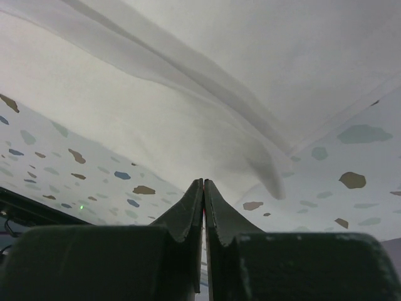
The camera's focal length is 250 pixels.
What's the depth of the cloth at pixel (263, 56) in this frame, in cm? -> The camera is separated from the cloth at pixel (263, 56) by 10.9 cm.
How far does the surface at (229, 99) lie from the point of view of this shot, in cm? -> The surface at (229, 99) has a depth from the camera of 13.1 cm.
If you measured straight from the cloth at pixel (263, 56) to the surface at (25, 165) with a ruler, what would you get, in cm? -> The vector from the cloth at pixel (263, 56) to the surface at (25, 165) has a length of 25.9 cm.
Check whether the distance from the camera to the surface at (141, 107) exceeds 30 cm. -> no
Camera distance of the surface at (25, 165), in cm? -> The z-distance from the camera to the surface at (25, 165) is 25.0 cm.
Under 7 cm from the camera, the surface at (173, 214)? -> no
